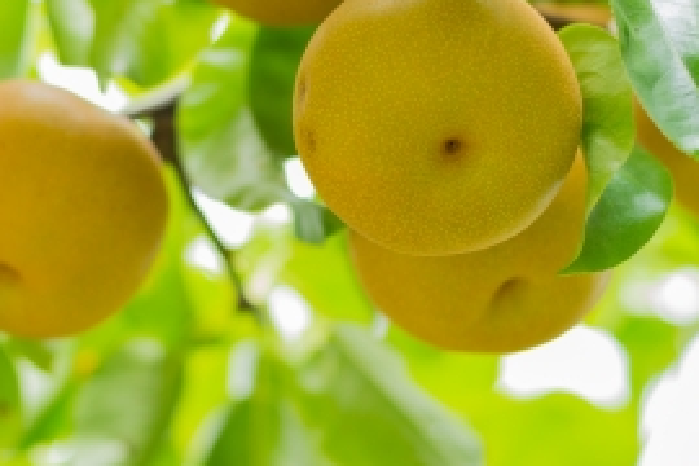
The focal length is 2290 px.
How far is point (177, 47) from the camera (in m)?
0.917
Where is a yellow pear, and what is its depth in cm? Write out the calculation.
Location: (436, 112)
Edge pixels: (319, 29), (552, 195)
Apparent size = √((552 − 319)² + (195 − 29)²) = 286 px
Real size ≈ 8.2 cm
Depth = focal length × real size / apparent size = 2290 × 8.2 / 286 = 65.7 cm
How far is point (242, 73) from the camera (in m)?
0.846
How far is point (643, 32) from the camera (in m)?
0.619
